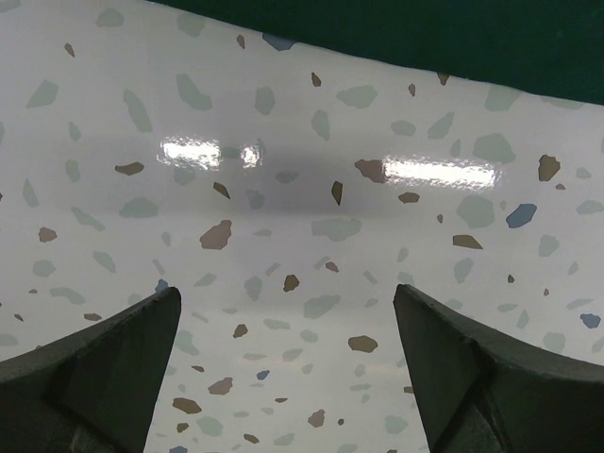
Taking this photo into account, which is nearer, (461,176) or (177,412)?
(461,176)

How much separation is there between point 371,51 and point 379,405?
227 mm

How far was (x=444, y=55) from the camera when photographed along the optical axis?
15.2 centimetres

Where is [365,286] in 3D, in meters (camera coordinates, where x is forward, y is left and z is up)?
(0.210, -0.033, -0.032)

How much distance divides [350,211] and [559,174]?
103 mm

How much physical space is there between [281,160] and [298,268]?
0.062m

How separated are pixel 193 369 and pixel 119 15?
0.204m

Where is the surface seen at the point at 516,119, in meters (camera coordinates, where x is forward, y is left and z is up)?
(0.165, -0.094, 0.050)

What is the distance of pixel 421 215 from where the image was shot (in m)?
0.189

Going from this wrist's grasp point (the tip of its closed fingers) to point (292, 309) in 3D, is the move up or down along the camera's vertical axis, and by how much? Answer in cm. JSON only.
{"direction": "down", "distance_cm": 2.3}

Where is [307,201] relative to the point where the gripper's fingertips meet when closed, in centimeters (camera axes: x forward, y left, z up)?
(3.7, -0.8, 3.8)

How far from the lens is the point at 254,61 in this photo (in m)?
0.155

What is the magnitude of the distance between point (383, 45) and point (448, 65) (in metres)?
0.029

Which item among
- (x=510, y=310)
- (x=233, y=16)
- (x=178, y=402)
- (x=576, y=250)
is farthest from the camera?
(x=178, y=402)

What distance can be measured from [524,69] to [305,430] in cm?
26.7

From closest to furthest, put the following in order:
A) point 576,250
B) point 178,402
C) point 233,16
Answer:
point 233,16, point 576,250, point 178,402

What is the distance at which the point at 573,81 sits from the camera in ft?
0.512

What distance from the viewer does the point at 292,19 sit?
0.478ft

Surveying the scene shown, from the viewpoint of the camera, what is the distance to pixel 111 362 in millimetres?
94

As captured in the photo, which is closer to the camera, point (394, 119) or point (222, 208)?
point (394, 119)

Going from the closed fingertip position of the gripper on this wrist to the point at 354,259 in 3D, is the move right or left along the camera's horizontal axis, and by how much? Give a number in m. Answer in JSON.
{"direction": "right", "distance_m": 0.033}

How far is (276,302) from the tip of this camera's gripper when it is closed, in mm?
71

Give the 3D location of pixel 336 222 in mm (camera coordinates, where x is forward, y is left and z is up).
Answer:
(191, -15, 4)

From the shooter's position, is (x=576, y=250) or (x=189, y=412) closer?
(x=576, y=250)

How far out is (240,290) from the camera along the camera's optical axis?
0.696ft

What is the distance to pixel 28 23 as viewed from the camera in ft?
0.487

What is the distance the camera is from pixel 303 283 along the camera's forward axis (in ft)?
0.688
